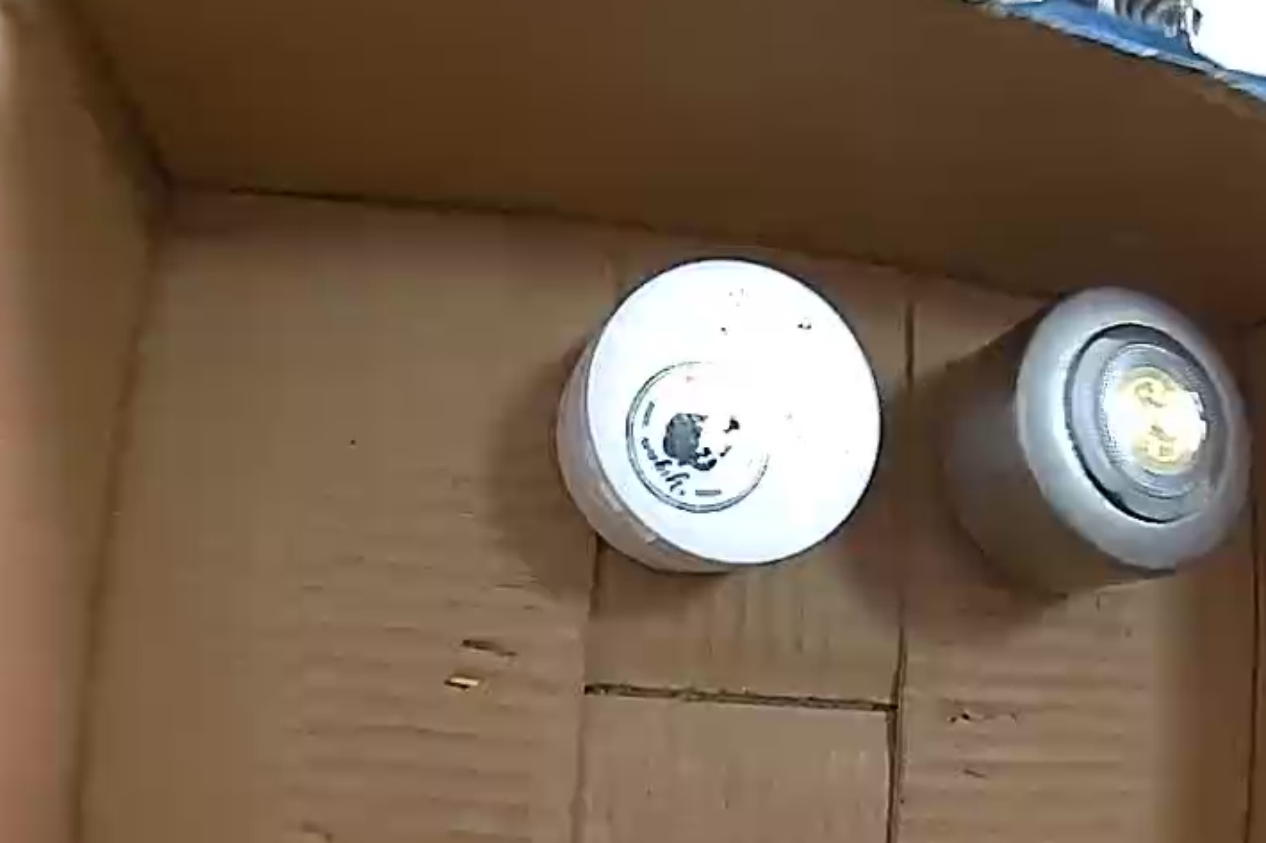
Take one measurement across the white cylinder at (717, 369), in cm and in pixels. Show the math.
True size ~ 6.7 cm
Edge pixels: (717, 261), (717, 569)
Apparent size = 569 - 261 = 308 px
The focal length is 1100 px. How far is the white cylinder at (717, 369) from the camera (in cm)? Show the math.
Distance from the camera = focal length * true size / apparent size = 1100 * 6.7 / 308 = 23.9 cm
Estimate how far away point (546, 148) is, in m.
0.237
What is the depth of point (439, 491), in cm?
25.9
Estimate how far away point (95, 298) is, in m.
0.225
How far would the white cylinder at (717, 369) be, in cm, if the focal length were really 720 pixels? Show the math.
Distance from the camera = focal length * true size / apparent size = 720 * 6.7 / 308 = 15.7 cm
